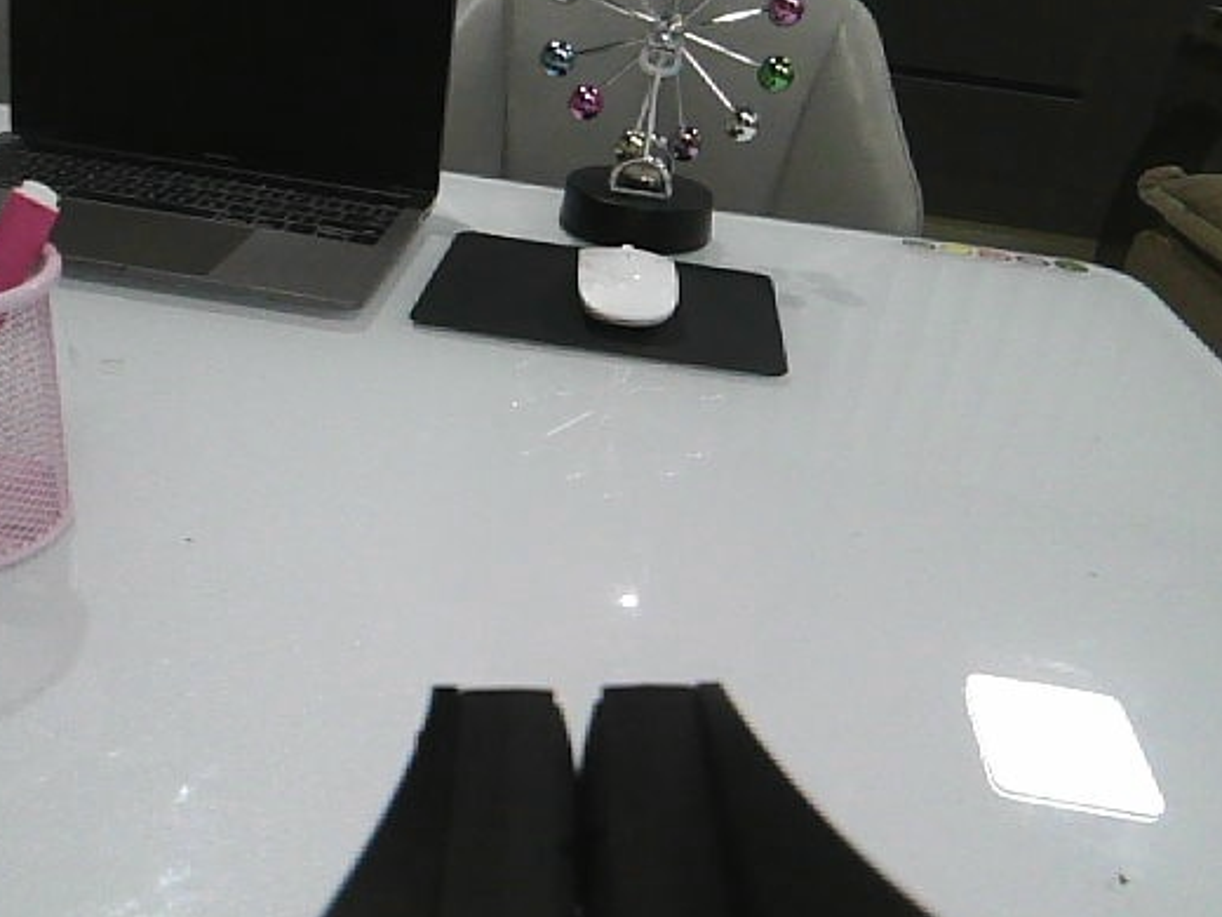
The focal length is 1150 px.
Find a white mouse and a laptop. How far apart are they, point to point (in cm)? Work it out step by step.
White mouse: at (626, 283), depth ≈ 65.7 cm
Laptop: at (229, 95), depth ≈ 78.8 cm
Gap in the image plane ≈ 30.0 cm
Depth gap = 78.8 - 65.7 = 13.1 cm
Total distance = √(gap in the image plane² + depth gap²) = √(30.0² + 13.1²) = 32.7 cm
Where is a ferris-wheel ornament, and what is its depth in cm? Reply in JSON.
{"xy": [638, 201], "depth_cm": 77.4}
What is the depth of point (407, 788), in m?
0.096
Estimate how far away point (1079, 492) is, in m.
0.547
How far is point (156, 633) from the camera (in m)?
0.382
